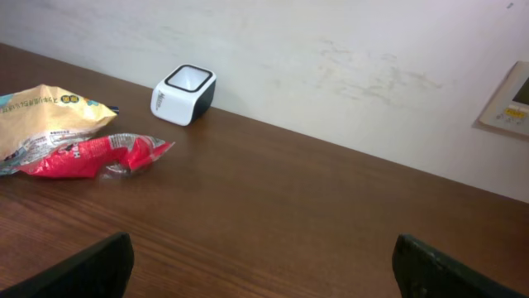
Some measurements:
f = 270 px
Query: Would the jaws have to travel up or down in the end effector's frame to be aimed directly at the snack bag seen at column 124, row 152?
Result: down
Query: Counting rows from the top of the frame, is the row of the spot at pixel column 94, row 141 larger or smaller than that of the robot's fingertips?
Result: smaller
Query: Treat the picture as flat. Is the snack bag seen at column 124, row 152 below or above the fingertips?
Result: above
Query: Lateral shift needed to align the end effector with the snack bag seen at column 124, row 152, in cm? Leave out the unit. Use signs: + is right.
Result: -17.7
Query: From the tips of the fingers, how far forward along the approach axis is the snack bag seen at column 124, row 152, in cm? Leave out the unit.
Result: 23.4
